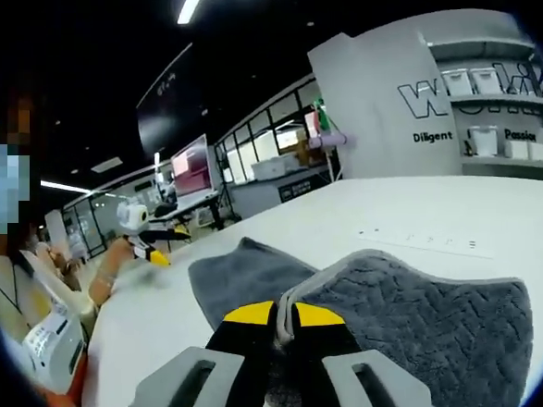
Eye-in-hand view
[request] depth from camera for the point at column 313, row 208
In inches, please.
[reply] 25.9 in
[request] Report the point-to-point distance between the point at column 379, row 182 and the point at column 267, row 292. In inches, please.
[reply] 29.7 in
[request] Order the point at column 310, row 69 and the point at column 267, row 292 by distance to the camera: which is closest?
[reply] the point at column 267, row 292
